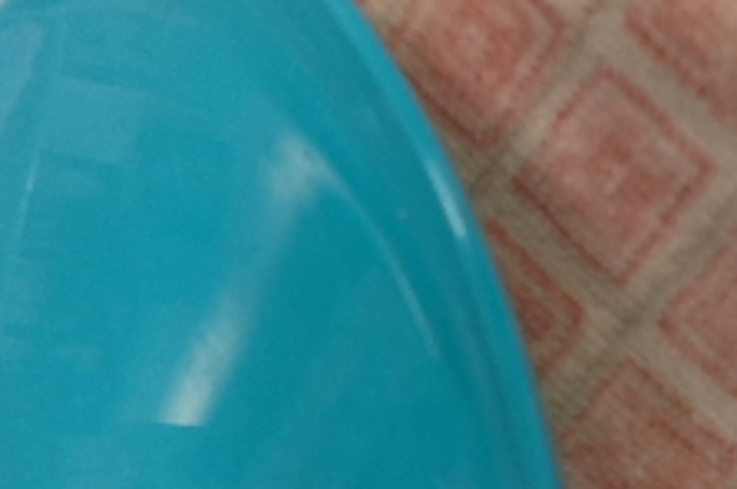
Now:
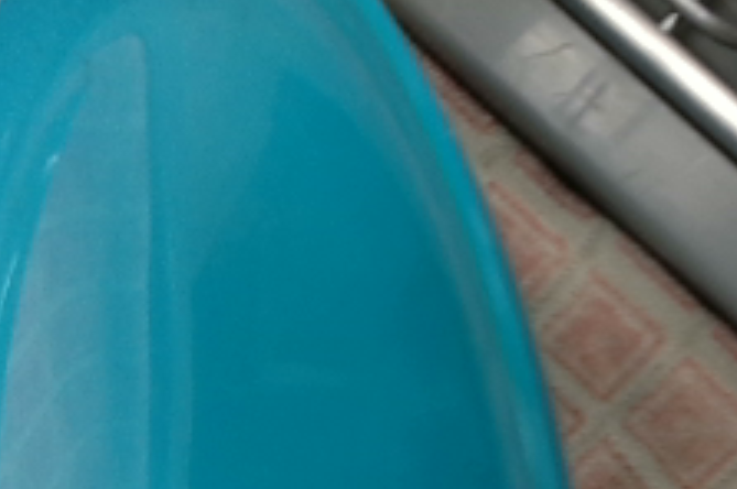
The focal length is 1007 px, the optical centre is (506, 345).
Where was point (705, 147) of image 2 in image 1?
out of view
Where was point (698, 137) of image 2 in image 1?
out of view
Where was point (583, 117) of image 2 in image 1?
out of view
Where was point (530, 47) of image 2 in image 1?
out of view
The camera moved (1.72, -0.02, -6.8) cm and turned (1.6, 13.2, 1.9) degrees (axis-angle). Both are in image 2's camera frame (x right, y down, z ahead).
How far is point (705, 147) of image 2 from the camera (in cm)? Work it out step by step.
Same point in image 1: out of view, so can't triangulate
Depth by eye: about 14.7 cm
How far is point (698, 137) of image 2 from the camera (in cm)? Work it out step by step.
Same point in image 1: out of view, so can't triangulate
Depth by eye: about 14.7 cm
